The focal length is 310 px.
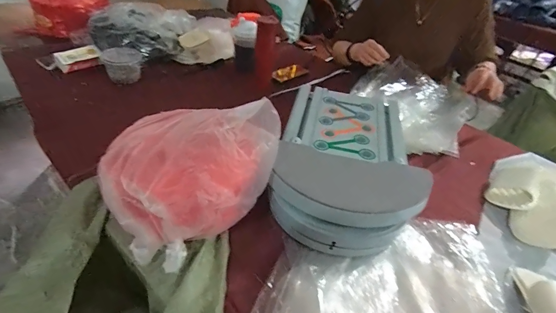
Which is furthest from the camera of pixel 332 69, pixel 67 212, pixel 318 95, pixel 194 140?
pixel 332 69

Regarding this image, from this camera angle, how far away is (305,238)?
1.920 ft

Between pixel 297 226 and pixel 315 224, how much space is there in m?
0.039

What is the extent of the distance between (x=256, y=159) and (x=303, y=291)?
230 mm

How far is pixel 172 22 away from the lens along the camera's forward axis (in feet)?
3.541

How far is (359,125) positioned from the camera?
0.807 meters

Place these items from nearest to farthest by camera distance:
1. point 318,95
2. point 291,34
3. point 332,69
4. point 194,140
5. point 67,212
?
point 194,140, point 67,212, point 318,95, point 332,69, point 291,34

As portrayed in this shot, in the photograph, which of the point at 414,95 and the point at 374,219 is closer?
the point at 374,219

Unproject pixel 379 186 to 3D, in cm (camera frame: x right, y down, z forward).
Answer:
(19.4, 5.6, 59.7)

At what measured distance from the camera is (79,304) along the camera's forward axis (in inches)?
23.65

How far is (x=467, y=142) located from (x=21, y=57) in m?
1.390

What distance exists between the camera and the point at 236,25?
96.9 cm

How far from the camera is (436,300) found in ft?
1.698

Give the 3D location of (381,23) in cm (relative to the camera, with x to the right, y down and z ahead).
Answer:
(35.5, -45.4, 107.2)

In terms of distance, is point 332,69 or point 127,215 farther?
point 332,69

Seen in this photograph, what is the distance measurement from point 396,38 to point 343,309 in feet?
2.966

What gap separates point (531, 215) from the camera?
648mm

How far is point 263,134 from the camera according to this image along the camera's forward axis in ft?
1.782

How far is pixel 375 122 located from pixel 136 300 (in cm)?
67.5

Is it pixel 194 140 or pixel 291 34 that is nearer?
pixel 194 140

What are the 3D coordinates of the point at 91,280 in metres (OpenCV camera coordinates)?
(-0.369, 0.245, 0.621)

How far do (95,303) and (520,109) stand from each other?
1.511 m

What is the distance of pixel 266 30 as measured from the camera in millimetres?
947
